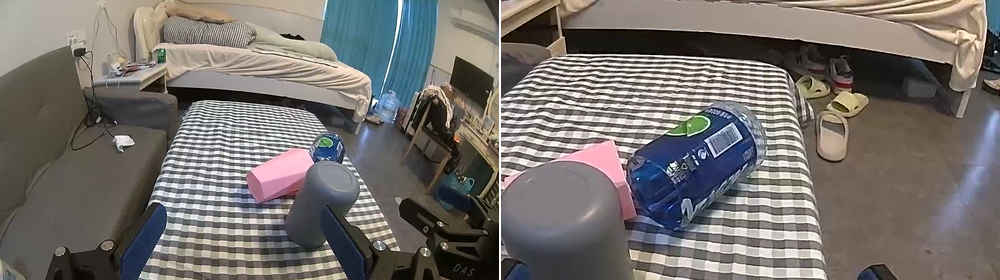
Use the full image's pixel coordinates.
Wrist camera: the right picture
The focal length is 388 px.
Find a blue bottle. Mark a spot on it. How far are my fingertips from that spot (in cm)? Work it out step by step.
Where the fingertips would meet: pixel (698, 259), depth ≈ 12.9 cm
Blue bottle: pixel (697, 164), depth ≈ 28.6 cm
Forward = object depth − fingertip depth = 28.6 − 12.9 = 15.7 cm
Right of the fingertips ≈ 0.1 cm
Down from the fingertips ≈ -2.8 cm
Total distance = √(forward² + right² + down²) = √(15.7² + 0.1² + (-2.8)²) = 15.9 cm
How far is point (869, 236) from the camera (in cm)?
95.8
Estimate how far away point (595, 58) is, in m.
0.609
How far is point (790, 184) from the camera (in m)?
0.354
